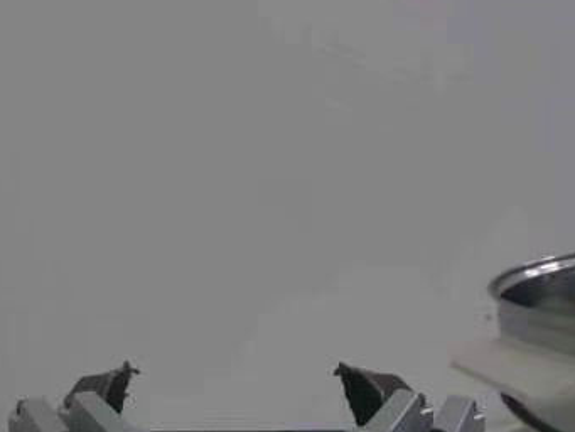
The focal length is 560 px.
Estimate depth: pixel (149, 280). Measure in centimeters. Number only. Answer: 60.5
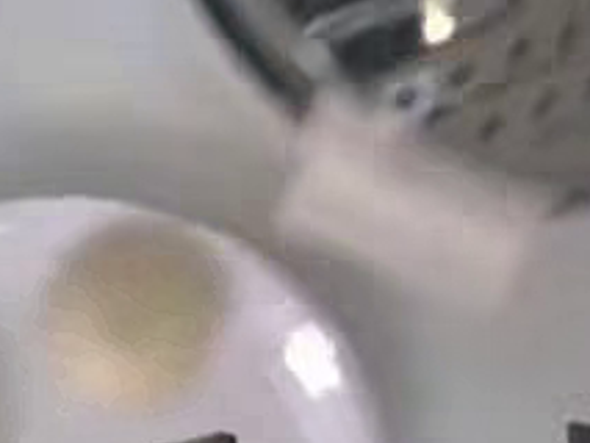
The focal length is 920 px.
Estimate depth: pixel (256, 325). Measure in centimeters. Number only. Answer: 46.1
